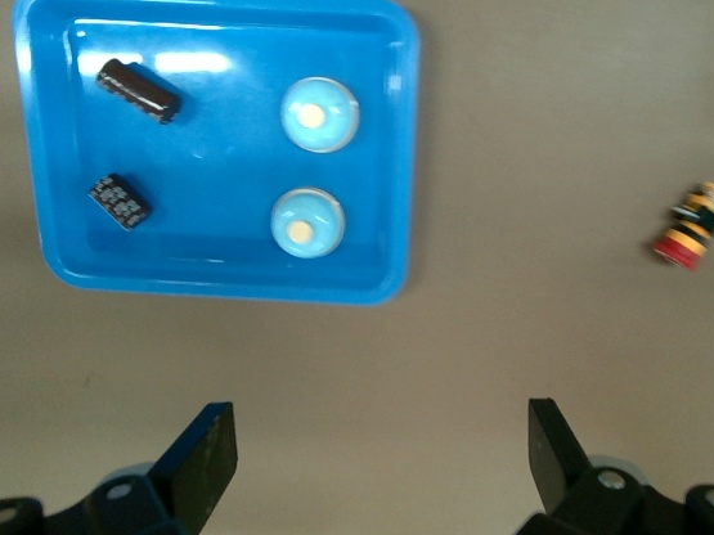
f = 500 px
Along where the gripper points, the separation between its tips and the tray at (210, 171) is 30.9 cm.
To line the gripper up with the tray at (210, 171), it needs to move 17.6 cm to the left.
